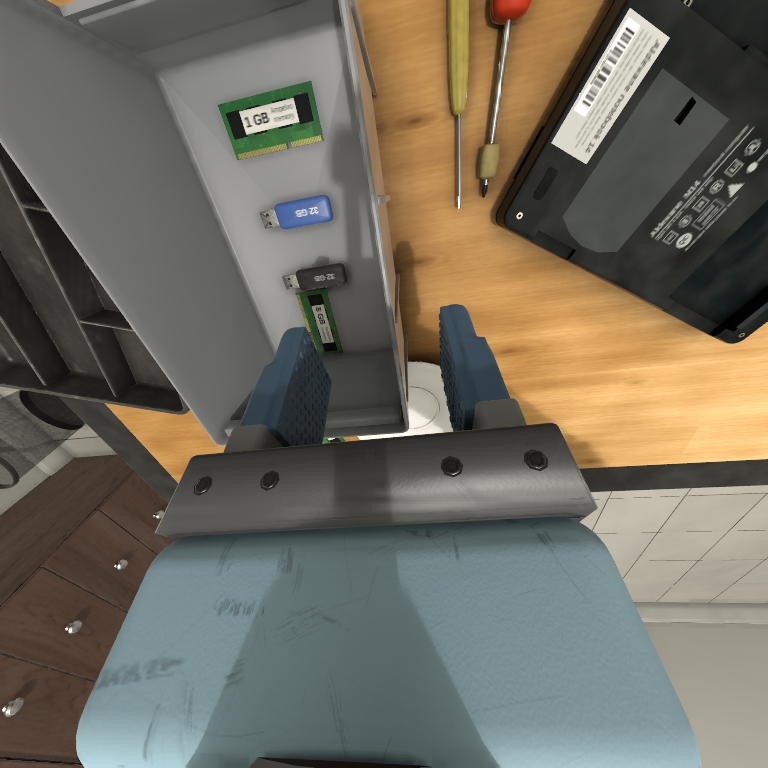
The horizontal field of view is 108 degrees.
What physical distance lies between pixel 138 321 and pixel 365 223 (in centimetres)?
17.3

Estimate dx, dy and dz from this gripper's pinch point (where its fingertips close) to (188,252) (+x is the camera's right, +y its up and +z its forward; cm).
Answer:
(-13.8, 7.8, 6.9)

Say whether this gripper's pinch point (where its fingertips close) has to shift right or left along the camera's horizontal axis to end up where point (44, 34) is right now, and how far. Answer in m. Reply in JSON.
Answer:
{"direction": "left", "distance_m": 0.155}

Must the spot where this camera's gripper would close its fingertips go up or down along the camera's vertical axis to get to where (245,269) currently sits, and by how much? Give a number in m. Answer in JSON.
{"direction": "up", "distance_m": 0.089}

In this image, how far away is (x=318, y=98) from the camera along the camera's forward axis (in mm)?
187

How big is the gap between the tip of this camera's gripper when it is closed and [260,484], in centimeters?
8.1

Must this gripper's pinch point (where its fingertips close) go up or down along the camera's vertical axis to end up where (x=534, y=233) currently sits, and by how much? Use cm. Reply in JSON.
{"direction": "up", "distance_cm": 9.3}

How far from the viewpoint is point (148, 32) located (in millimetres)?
147

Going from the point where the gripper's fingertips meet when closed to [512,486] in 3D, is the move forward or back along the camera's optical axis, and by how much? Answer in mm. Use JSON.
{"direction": "back", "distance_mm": 74}

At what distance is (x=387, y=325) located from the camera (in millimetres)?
277

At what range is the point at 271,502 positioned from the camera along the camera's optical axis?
63 millimetres

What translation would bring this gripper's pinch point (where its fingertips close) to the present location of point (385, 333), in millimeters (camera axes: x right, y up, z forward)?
(4, 35, 151)

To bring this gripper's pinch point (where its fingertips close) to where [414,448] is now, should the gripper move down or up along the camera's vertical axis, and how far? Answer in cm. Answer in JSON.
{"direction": "down", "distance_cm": 3.2}

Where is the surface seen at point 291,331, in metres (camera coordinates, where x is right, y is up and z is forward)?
(-0.039, 0.022, 0.117)

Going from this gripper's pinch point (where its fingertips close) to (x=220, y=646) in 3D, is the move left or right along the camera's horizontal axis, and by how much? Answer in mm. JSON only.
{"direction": "left", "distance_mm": 25}

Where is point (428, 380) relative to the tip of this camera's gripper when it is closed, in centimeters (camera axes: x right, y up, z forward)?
(5.1, -1.3, 17.1)

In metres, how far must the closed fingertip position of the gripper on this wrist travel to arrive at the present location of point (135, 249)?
0.16

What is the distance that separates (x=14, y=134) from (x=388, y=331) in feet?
0.77

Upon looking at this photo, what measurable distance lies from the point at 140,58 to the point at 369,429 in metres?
0.27

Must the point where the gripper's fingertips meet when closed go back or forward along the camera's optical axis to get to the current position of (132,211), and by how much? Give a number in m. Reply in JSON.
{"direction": "forward", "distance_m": 0.031}
